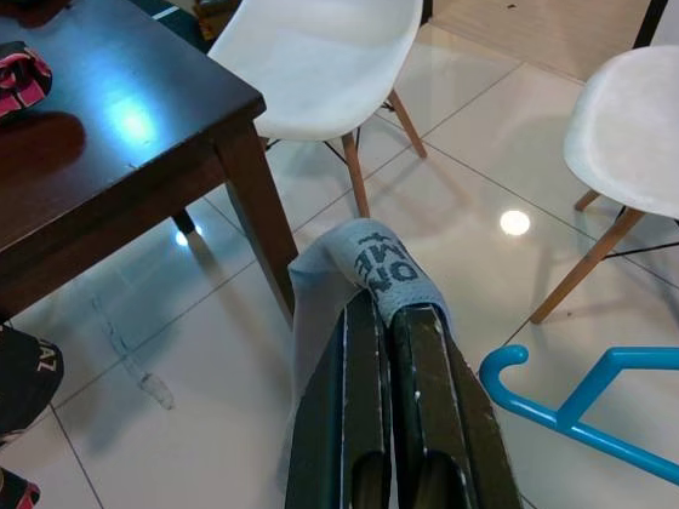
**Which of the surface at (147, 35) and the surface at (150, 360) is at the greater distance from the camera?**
surface at (150, 360)

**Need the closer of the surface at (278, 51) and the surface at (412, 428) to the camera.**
surface at (412, 428)

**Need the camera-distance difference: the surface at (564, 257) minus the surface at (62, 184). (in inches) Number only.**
26.6

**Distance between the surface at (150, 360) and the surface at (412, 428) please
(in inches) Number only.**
43.7

